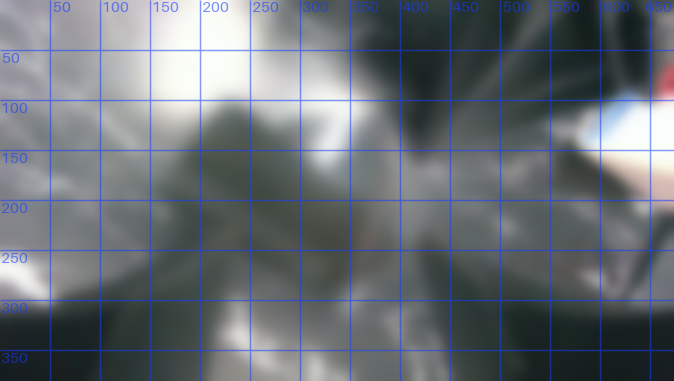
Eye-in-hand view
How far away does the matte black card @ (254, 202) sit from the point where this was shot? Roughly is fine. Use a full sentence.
In this image, the depth of the matte black card @ (254, 202) is roughly 16 cm.
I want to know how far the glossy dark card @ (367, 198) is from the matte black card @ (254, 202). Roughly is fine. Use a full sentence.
The glossy dark card @ (367, 198) and the matte black card @ (254, 202) are 6 cm apart.
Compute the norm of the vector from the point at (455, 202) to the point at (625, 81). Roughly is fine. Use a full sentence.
The direct distance between the point at (455, 202) and the point at (625, 81) works out to 9 cm.
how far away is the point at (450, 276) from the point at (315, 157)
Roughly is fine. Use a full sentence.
The point at (450, 276) lies at a distance from the point at (315, 157) of about 8 cm.
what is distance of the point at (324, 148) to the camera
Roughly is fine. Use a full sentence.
Measured from the camera, the point at (324, 148) is 16 cm away.
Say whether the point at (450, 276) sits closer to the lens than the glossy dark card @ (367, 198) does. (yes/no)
yes
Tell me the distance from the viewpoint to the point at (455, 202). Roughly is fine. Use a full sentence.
The z-distance from the camera to the point at (455, 202) is 20 cm.
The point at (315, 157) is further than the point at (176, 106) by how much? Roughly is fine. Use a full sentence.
Along the optical axis, the point at (315, 157) is offset behind the point at (176, 106) by 2 cm.
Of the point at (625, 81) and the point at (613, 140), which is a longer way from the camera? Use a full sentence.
As for the point at (625, 81) and the point at (613, 140), the farther away is the point at (613, 140).
